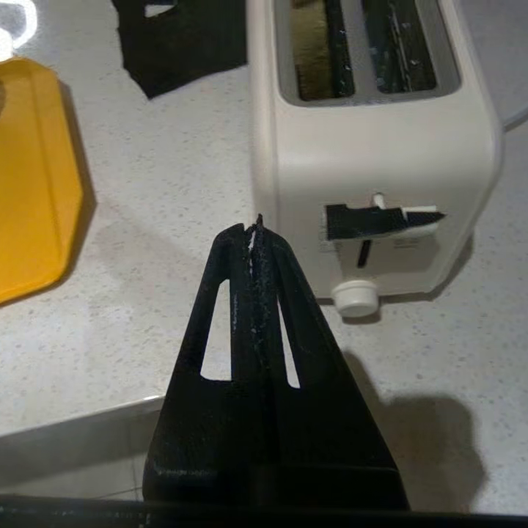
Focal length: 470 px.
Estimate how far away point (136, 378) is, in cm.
36.8
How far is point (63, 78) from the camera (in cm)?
53.2
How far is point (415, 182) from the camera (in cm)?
23.7
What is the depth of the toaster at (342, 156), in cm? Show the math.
True span ~ 12.3 cm
Endpoints: (252, 160), (501, 151)
Apparent span = sqrt((501 - 252)**2 + (160 - 151)**2) = 249 px
Distance from the camera = focal length * true span / apparent span = 470 * 12.3 / 249 = 23.2 cm
